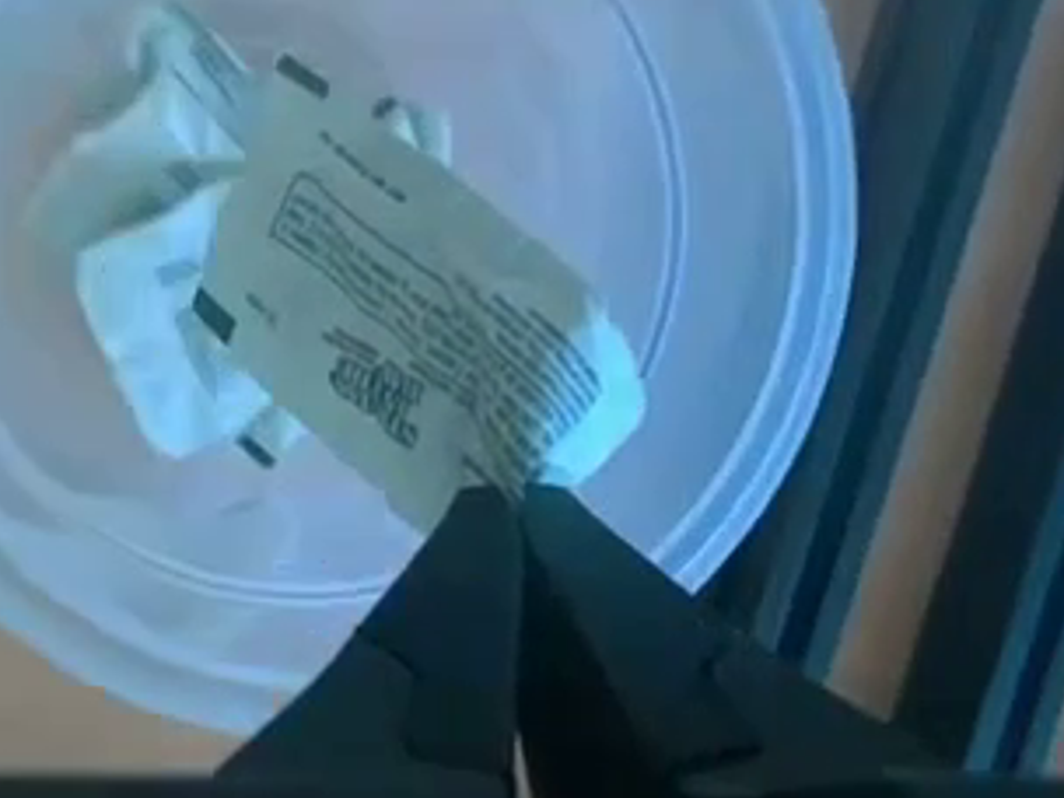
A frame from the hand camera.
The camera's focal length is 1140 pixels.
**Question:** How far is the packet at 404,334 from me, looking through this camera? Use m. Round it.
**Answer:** 0.12 m

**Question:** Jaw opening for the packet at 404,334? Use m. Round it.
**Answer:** 0.03 m

